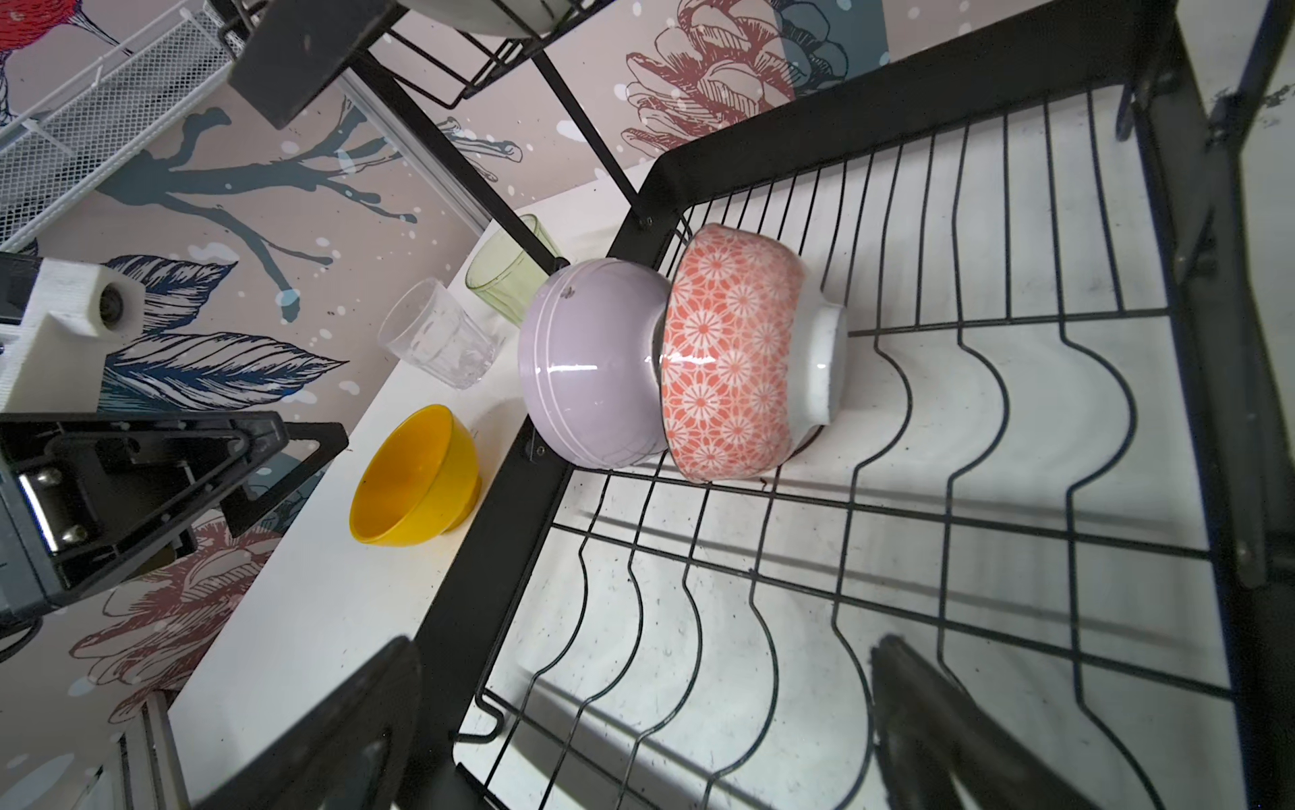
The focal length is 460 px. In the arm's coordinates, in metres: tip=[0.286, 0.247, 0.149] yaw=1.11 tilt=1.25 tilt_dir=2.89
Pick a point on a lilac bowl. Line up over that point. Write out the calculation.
Lilac bowl: pixel (595, 365)
Spot straight below the gripper: (816, 735)
Error right in the image: about -0.043 m
Error up in the image: about 0.128 m
Image right, in the arm's axes = (cos(yaw), sin(yaw)) = (cos(1.11), sin(1.11)) = (0.445, 0.896)
Image up, in the arm's axes = (-sin(yaw), cos(yaw)) = (-0.896, 0.445)
Move = error right * image right + error up * image up = -0.043 * (0.445, 0.896) + 0.128 * (-0.896, 0.445) = (-0.134, 0.018) m
Target = tip + move = (0.286, 0.247) + (-0.134, 0.018) = (0.152, 0.265) m
Distance to move = sqrt((-0.134)^2 + 0.018^2) = 0.135 m
Lined up already (within 0.02 m)? 0.135 >= 0.02, so no
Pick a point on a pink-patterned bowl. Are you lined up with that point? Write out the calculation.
Pink-patterned bowl: pixel (736, 352)
Spot straight below the gripper: (816, 735)
Error right in the image: about 0.024 m (measured parallel to the ground, though from here the point appears left of the landing spot)
Error up in the image: about 0.099 m
Image right, in the arm's axes = (cos(yaw), sin(yaw)) = (cos(1.11), sin(1.11)) = (0.445, 0.896)
Image up, in the arm's axes = (-sin(yaw), cos(yaw)) = (-0.896, 0.445)
Move = error right * image right + error up * image up = 0.024 * (0.445, 0.896) + 0.099 * (-0.896, 0.445) = (-0.078, 0.066) m
Target = tip + move = (0.286, 0.247) + (-0.078, 0.066) = (0.208, 0.313) m
Distance to move = sqrt((-0.078)^2 + 0.066^2) = 0.102 m
Lined up (within 0.02 m)? 0.102 >= 0.02, so no
